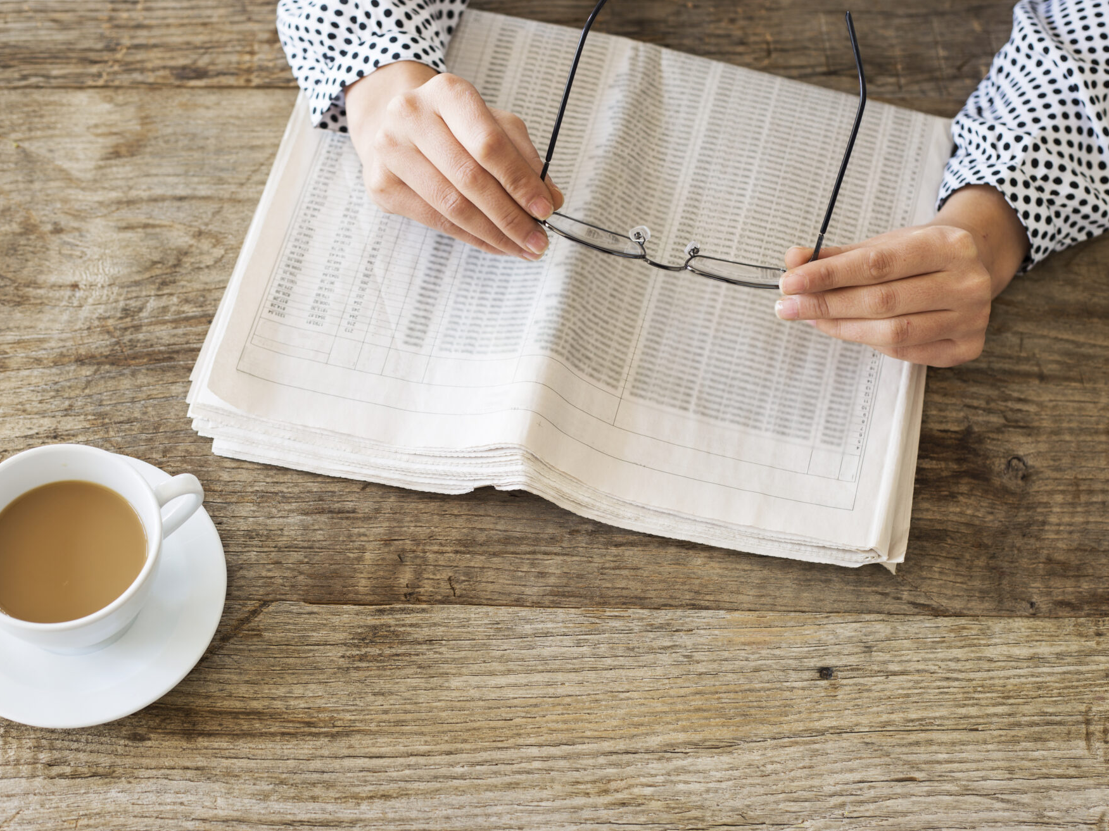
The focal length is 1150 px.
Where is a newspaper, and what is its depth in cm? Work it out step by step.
Location: (593, 321)
Edge pixels: (215, 321), (920, 368)
Size in the image = √((920 - 215)² + (368 - 321)²) = 707 px
Real size ≈ 40.2 cm
Depth = focal length · real size / size in the image = 1150 · 40.2 / 707 = 65.4 cm
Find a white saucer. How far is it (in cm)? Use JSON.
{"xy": [95, 672], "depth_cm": 54.7}
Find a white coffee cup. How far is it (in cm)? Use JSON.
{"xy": [49, 473], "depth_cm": 53.9}
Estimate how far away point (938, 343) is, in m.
0.650
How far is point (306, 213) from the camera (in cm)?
68.0
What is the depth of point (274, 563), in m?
0.601
